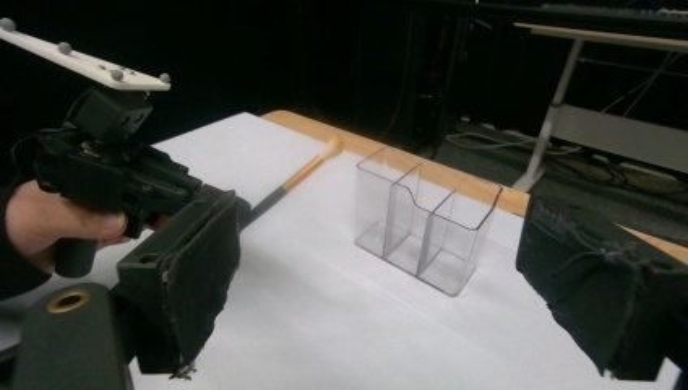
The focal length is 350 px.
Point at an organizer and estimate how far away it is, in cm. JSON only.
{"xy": [424, 220], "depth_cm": 32.0}
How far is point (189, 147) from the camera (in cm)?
59.1
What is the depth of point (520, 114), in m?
2.090
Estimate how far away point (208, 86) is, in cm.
133.1
